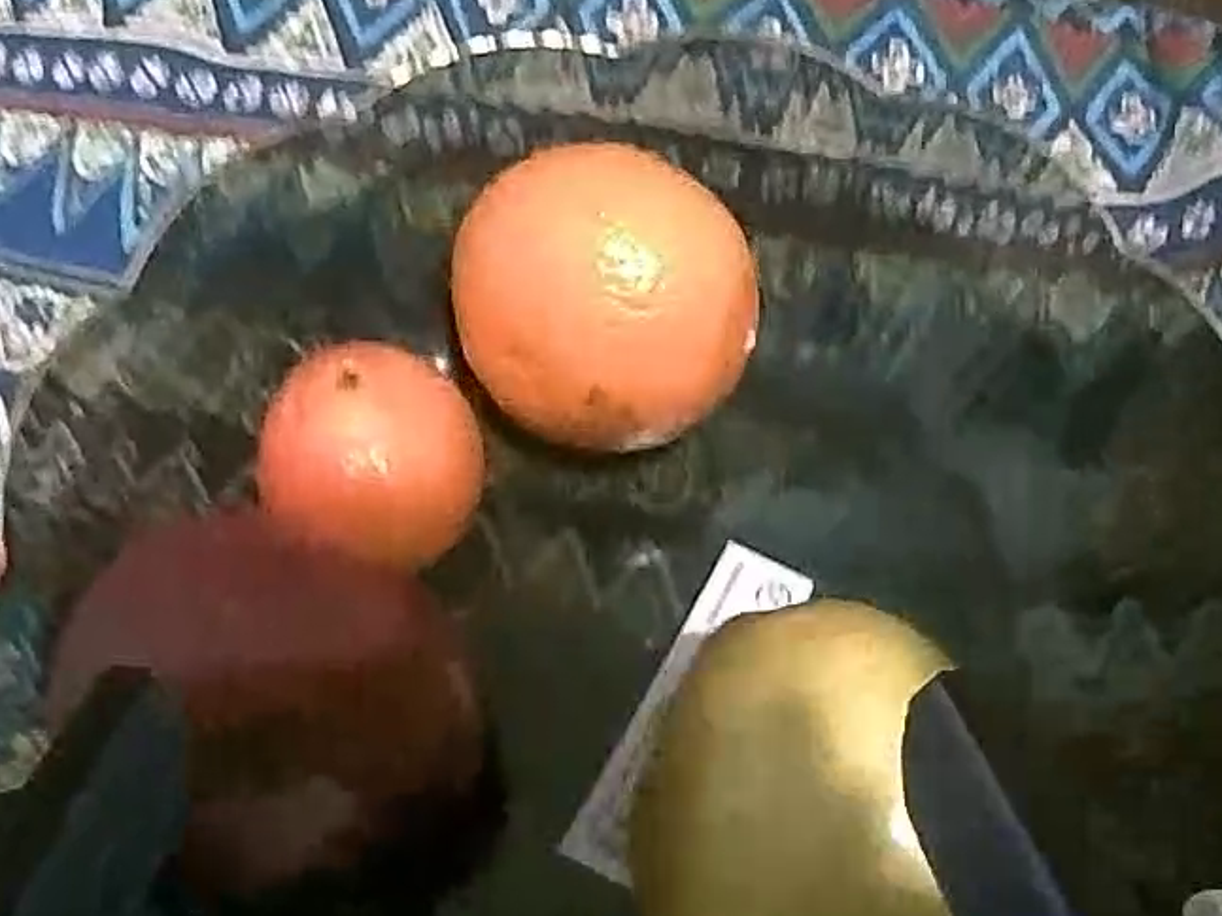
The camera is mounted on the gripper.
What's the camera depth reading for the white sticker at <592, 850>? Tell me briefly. Close to 21.0 centimetres.
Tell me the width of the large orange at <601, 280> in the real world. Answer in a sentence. I'd put it at 5.9 centimetres.
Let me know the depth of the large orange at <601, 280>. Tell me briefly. Roughly 21.4 centimetres from the viewpoint.
